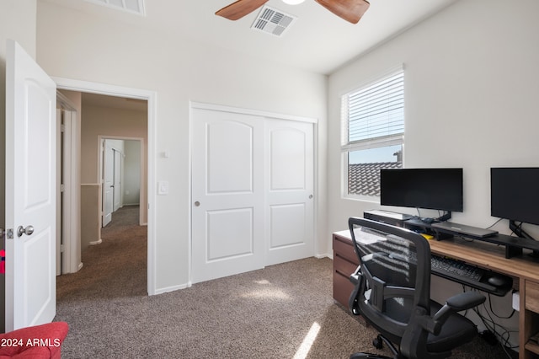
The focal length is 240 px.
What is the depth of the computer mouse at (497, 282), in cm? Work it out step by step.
Opposite edges: (488, 278), (506, 283)
Physical size ≈ 10.8 cm
Size in the image = √((506 − 488)² + (283 − 278)²) = 19 px
Depth = focal length × physical size / size in the image = 240 × 10.8 / 19 = 136.4 cm
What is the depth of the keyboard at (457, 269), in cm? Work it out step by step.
Opposite edges: (431, 261), (484, 274)
Physical size ≈ 35.2 cm
Size in the image = √((484 − 431)² + (274 − 261)²) = 55 px
Depth = focal length × physical size / size in the image = 240 × 35.2 / 55 = 153.6 cm
